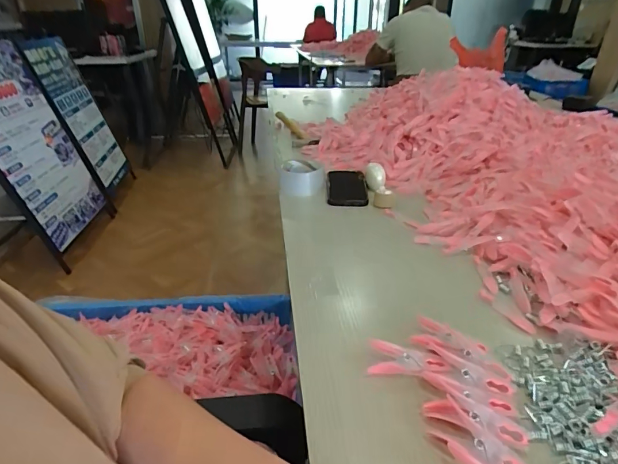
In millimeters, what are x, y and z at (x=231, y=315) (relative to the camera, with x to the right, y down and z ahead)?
(-185, 198, 951)

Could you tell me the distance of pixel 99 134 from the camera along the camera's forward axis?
2178 mm

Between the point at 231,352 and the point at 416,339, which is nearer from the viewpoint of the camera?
the point at 416,339

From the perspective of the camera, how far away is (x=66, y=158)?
1.86m

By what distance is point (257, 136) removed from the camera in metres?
2.55

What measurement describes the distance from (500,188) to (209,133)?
7.629 ft

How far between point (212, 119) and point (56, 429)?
270.5 centimetres

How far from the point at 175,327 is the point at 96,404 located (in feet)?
2.14

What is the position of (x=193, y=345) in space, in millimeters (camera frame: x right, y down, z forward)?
(-241, 237, 837)

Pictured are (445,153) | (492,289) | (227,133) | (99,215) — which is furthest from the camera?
(227,133)

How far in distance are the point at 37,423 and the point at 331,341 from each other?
0.939 feet

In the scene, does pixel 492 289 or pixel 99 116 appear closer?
pixel 492 289

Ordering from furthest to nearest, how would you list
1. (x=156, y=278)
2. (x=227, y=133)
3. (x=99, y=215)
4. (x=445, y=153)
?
1. (x=227, y=133)
2. (x=99, y=215)
3. (x=156, y=278)
4. (x=445, y=153)

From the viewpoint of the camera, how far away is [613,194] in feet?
1.79

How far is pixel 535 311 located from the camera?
1.499 ft

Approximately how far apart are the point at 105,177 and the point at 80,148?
0.18 metres

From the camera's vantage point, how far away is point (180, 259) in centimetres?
190.1

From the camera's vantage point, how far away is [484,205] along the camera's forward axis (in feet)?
2.05

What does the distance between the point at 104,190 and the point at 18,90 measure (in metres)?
0.55

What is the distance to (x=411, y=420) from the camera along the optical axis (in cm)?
34.0

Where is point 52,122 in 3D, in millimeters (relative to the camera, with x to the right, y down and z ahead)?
(-1178, -503, 1843)

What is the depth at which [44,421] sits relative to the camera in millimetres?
202

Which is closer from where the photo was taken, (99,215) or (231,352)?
(231,352)
